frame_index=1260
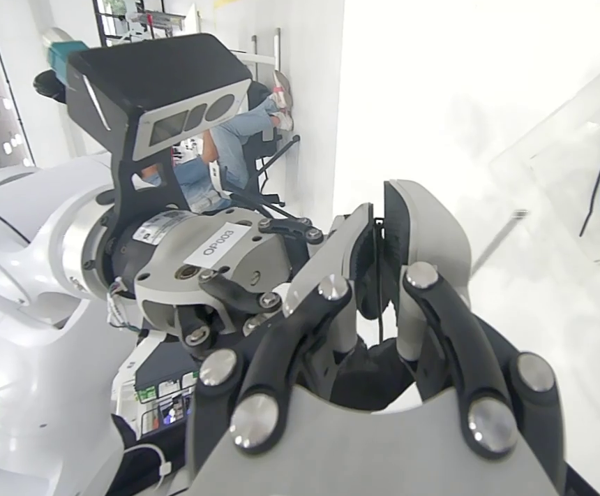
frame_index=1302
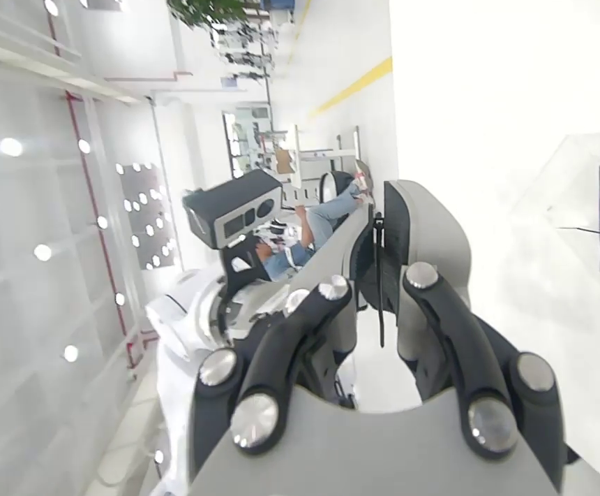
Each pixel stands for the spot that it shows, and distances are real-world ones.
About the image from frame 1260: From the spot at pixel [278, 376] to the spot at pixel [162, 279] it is 125 mm.
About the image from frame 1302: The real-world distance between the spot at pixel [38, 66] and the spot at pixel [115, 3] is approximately 1607 mm.
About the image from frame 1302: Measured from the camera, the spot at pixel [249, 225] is 273 mm away.
